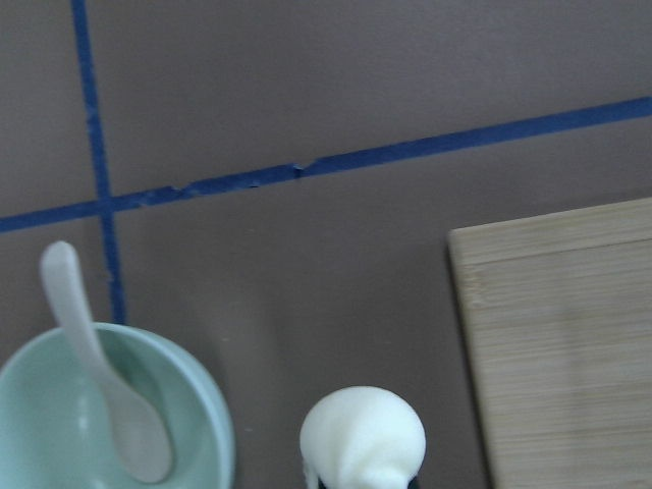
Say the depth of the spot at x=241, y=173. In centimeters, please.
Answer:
28.0 centimeters
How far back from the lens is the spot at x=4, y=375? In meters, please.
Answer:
0.237 meters
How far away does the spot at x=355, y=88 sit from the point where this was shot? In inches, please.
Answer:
10.7 inches
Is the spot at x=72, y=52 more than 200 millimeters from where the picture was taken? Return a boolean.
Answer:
true
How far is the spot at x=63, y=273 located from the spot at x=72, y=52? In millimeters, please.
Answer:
168 millimeters
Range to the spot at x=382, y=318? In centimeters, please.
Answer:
26.3 centimeters
